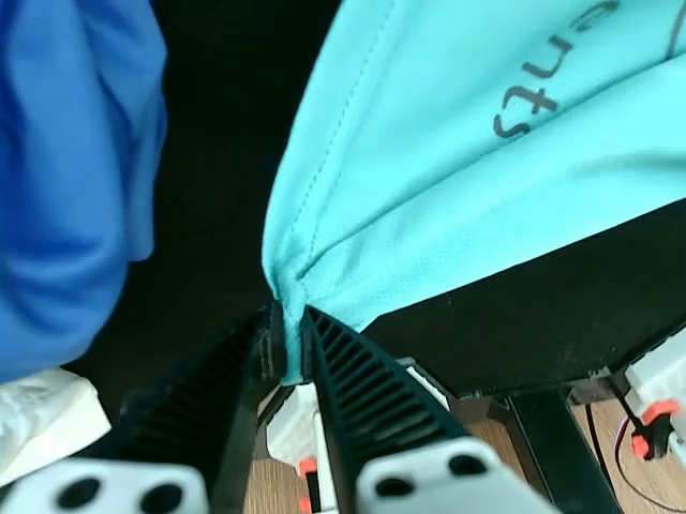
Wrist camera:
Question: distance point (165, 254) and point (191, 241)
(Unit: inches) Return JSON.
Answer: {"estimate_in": 0.5}

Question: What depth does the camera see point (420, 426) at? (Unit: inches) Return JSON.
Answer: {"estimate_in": 3.4}

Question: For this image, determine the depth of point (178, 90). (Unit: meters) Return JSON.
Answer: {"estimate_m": 0.162}

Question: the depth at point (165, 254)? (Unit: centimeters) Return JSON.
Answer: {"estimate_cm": 19.9}

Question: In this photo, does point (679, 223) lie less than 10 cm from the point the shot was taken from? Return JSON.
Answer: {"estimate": false}

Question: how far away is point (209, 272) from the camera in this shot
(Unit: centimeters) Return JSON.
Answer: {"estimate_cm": 20.5}

